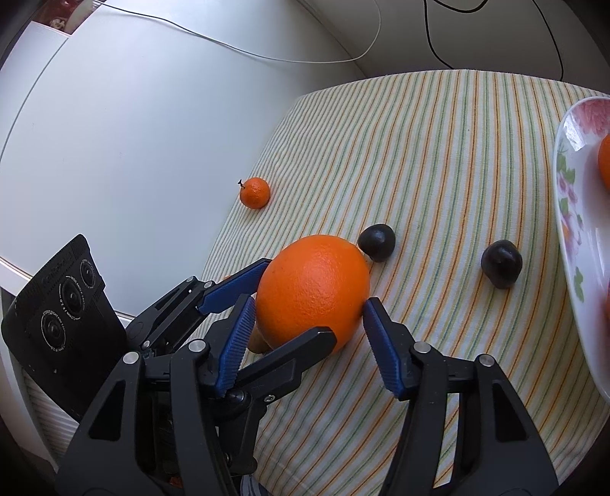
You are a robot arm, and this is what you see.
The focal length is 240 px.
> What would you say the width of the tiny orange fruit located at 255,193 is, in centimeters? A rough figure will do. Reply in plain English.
The width across the tiny orange fruit located at 255,193 works out to 4 centimeters.
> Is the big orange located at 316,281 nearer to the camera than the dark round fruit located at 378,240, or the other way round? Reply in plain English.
Between the dark round fruit located at 378,240 and the big orange located at 316,281, the lens is nearest to the big orange.
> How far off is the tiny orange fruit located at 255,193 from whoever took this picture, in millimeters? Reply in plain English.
The estimated depth of the tiny orange fruit located at 255,193 from the camera is 256 millimeters.
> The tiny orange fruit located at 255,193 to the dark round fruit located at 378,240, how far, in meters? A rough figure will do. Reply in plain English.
Between the tiny orange fruit located at 255,193 and the dark round fruit located at 378,240, the distance is 0.16 meters.
